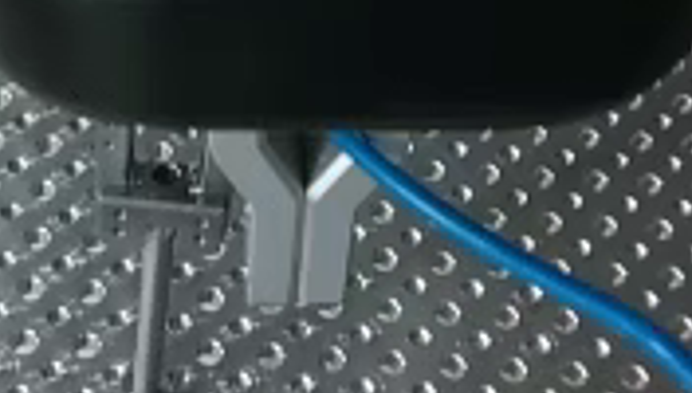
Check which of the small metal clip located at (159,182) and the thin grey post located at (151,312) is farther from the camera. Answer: the thin grey post
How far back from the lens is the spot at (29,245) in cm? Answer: 39.7 centimetres
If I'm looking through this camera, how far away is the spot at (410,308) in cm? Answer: 40.6 centimetres
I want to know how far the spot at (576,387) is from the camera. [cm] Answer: 40.1 centimetres
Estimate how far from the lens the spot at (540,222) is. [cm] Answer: 43.9 centimetres
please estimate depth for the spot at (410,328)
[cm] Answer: 40.2 centimetres
